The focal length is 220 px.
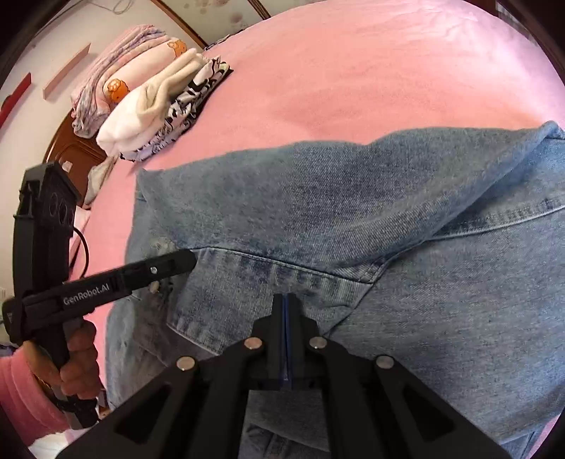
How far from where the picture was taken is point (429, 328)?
93 mm

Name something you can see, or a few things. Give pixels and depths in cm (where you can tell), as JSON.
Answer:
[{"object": "wooden headboard", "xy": [71, 155]}, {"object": "blue denim jacket", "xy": [388, 212], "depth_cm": 11.3}, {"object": "pink bed sheet", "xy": [353, 71], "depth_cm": 19.8}]

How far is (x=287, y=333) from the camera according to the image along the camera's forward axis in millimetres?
87

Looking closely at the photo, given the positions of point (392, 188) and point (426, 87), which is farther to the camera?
point (426, 87)

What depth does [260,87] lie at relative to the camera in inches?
11.53

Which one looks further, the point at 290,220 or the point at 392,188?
the point at 290,220

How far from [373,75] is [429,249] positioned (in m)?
0.210

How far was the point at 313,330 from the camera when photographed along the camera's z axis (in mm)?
88

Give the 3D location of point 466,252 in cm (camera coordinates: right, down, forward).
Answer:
(11.1, 0.6, 9.6)

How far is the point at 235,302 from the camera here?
144mm

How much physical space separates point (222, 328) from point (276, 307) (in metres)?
0.062

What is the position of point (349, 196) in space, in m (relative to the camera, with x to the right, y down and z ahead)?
(0.042, -0.029, 0.130)

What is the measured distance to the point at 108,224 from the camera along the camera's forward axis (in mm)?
456

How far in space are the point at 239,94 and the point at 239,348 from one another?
1.309ft

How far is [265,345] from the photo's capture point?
79 mm

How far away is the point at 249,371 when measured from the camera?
0.067m

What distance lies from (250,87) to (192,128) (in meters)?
0.143
